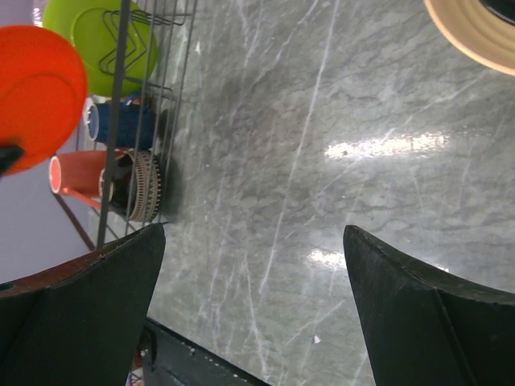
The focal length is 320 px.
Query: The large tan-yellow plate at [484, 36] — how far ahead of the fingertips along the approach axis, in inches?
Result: approximately 4.4 in
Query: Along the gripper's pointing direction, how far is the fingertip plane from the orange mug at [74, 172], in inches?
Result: approximately 9.6 in
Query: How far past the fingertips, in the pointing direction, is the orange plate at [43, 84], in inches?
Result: approximately 6.3 in
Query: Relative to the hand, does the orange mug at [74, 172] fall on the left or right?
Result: left
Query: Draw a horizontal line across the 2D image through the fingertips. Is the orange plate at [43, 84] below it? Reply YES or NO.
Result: NO
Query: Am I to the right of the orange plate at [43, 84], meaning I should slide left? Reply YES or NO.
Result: YES
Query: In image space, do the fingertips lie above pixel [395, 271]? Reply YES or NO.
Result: YES
